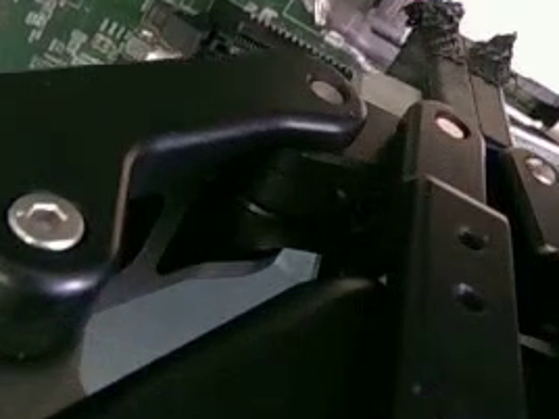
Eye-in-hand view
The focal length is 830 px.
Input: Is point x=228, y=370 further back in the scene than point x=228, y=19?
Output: Nope.
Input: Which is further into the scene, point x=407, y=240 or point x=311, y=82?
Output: Point x=311, y=82.
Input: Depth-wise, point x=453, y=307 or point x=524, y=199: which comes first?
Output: Point x=453, y=307.
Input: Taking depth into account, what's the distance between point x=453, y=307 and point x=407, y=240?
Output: 11 mm.
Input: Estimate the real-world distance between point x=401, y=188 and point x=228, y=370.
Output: 36 mm.
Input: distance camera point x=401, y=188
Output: 100 mm.
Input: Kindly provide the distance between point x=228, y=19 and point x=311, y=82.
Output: 65 mm.
